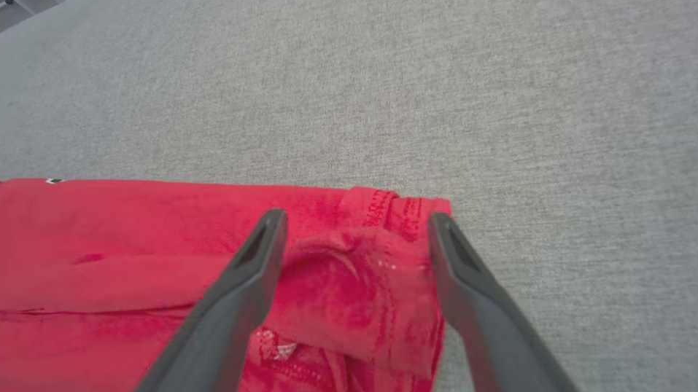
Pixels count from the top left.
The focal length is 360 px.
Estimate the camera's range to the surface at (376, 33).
The camera is 7.7 in from the surface at (376, 33).
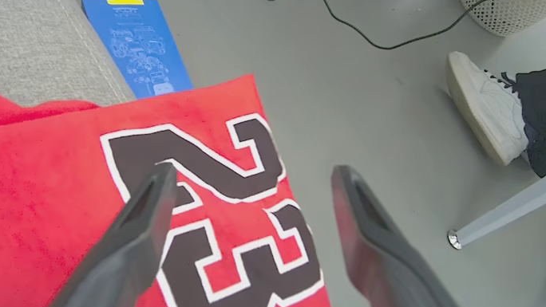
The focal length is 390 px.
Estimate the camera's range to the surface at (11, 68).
The camera is 7.6 in from the surface at (11, 68).
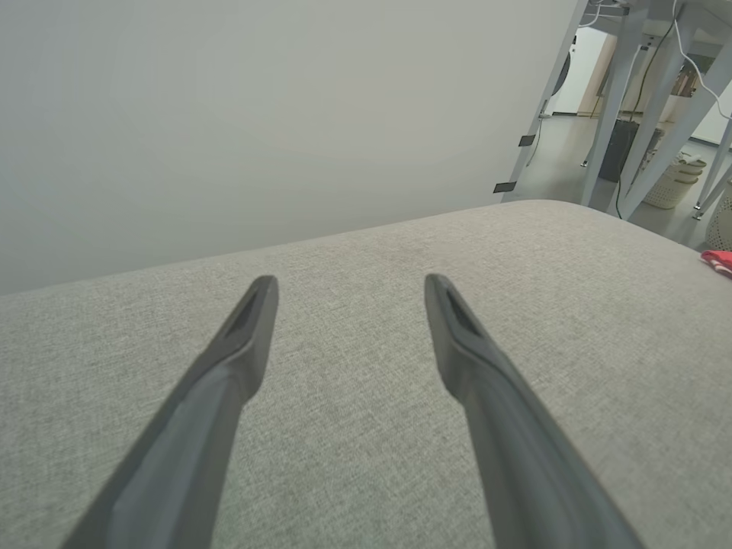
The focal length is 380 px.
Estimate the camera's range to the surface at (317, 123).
The camera is 18.2 in from the surface at (317, 123).
